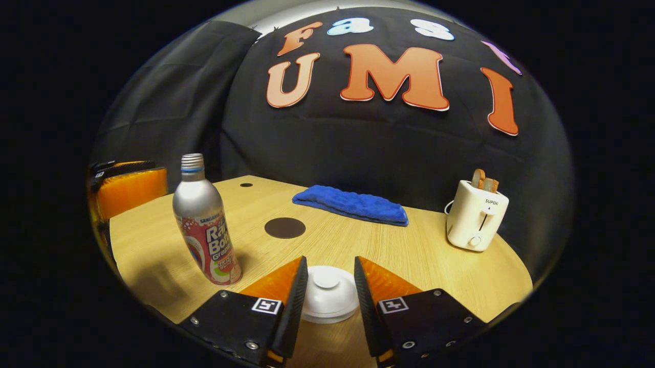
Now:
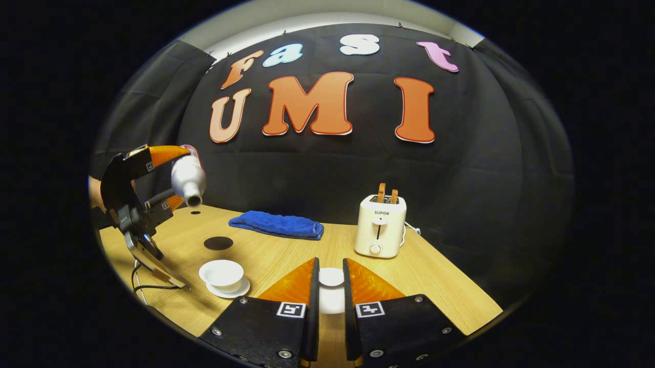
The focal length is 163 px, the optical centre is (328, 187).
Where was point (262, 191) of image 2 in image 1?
[336, 165]
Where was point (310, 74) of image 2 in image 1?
[392, 46]
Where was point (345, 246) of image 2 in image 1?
[437, 236]
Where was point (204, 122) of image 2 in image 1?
[259, 88]
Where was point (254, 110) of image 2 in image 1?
[325, 75]
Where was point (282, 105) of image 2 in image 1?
[365, 70]
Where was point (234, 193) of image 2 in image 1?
[297, 165]
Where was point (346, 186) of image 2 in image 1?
[437, 167]
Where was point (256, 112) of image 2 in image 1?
[327, 78]
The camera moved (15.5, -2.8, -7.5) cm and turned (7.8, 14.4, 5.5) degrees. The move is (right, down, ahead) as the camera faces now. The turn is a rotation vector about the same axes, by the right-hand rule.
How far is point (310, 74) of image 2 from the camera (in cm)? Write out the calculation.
Match in image 1: (392, 46)
Lens distortion: too large to triangulate
Depth by eye ≈ 51.5 cm
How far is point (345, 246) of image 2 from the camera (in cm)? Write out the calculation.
Match in image 1: (437, 236)
Lens distortion: too large to triangulate
Depth by eye ≈ 46.2 cm
